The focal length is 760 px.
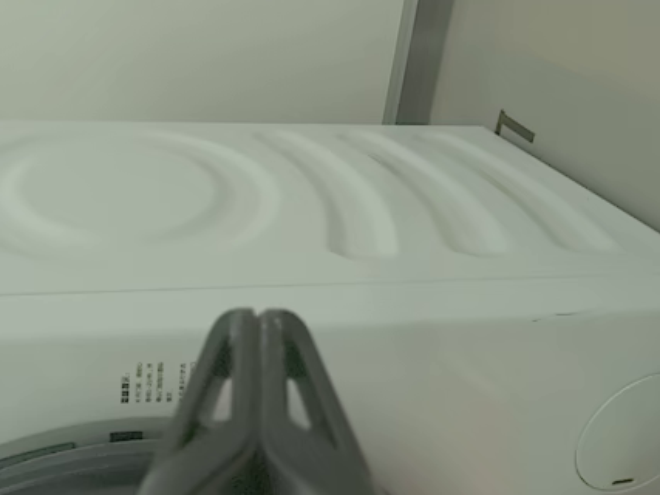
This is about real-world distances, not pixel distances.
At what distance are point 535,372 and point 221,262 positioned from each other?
181mm

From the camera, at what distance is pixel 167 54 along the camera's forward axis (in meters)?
0.76

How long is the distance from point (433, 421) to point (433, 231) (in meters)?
0.12

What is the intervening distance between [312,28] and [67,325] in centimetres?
53.6

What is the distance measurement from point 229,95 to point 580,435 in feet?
1.65

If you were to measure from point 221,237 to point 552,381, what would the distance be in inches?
7.95

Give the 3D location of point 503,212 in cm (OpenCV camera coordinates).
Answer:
(11.3, -2.3, 52.9)

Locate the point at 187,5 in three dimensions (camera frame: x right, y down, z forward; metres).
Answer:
(-0.139, -0.236, 0.736)

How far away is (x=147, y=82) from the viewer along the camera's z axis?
764mm

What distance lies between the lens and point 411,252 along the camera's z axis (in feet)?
1.51

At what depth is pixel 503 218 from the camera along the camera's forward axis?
0.52 metres

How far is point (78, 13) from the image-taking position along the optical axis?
2.333ft

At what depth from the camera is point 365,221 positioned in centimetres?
48.7

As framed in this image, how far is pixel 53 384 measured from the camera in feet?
1.13

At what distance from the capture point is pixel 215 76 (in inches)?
30.88

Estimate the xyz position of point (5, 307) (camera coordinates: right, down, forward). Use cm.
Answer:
(-15.5, 2.8, 34.7)

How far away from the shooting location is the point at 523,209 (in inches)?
21.26
